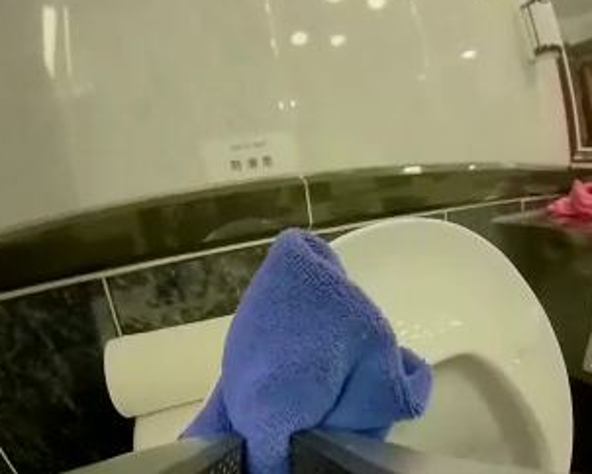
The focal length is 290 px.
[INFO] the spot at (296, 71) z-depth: 32.9 centimeters
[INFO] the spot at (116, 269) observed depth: 27.1 centimeters
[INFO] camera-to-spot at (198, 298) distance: 30.6 centimeters
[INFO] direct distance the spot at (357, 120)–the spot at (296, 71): 9.3 centimeters
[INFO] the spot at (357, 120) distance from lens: 36.3 centimeters
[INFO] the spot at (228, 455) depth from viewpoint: 7.4 centimeters
